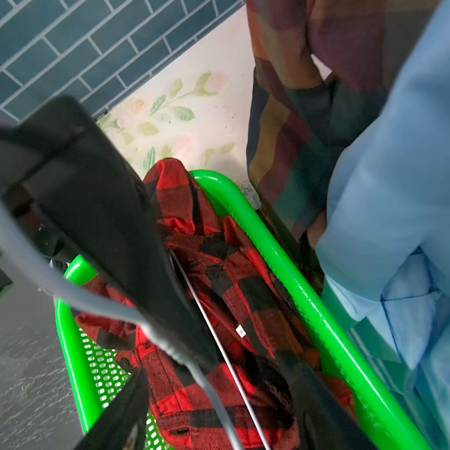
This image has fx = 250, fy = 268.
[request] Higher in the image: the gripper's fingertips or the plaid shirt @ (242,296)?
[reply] The plaid shirt @ (242,296)
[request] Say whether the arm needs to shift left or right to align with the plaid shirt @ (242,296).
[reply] Right
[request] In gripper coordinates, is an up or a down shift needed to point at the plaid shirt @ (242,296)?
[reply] Down
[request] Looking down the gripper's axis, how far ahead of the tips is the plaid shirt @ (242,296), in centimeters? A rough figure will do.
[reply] 11 cm
